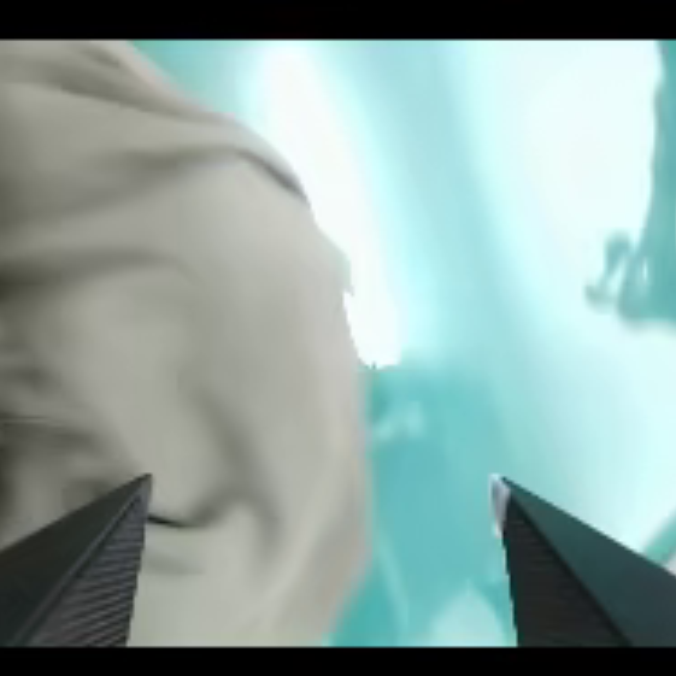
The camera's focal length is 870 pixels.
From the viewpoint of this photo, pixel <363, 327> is forty-two centimetres away.
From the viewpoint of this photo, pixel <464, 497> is forty-eight centimetres away.
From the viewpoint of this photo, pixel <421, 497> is forty-six centimetres away.
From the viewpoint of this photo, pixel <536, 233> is fifty centimetres away.
